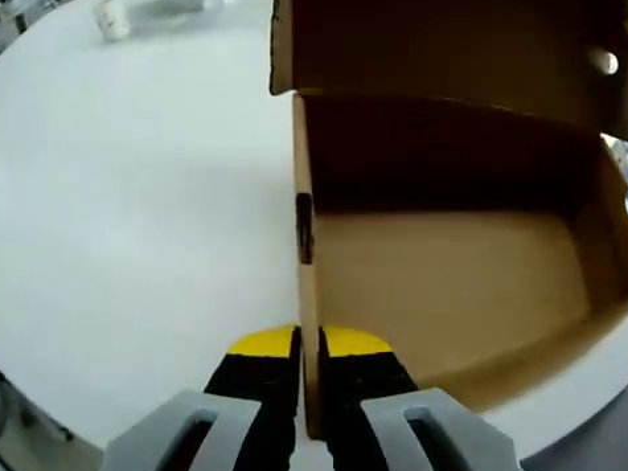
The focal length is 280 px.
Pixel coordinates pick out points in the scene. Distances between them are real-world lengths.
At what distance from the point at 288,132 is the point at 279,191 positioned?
0.063 metres

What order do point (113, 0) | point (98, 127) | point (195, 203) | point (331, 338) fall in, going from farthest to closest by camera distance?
point (113, 0) → point (98, 127) → point (195, 203) → point (331, 338)

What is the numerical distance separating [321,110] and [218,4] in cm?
45.0

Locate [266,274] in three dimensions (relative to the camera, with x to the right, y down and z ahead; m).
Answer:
(-0.031, 0.026, 0.183)

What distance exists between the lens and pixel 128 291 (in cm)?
16.6

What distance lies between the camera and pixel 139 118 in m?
0.233

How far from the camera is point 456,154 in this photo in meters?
0.172

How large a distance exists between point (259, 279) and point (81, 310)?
147 mm

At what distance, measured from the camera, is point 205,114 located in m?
0.239

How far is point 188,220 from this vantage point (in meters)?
0.193

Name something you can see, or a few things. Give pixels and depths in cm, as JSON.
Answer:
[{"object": "white tabletop", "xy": [117, 191], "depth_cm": 19.7}, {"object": "shoe box", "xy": [460, 270], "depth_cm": 18.1}]

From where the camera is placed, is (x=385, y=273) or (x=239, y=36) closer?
(x=385, y=273)

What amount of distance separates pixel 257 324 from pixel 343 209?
0.098m

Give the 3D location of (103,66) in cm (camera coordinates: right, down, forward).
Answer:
(-32.6, -24.5, 27.8)

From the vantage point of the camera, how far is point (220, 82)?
262mm

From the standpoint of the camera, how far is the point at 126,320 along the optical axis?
15.8 centimetres

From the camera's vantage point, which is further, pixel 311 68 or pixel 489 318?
pixel 489 318

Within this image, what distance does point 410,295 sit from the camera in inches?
6.76
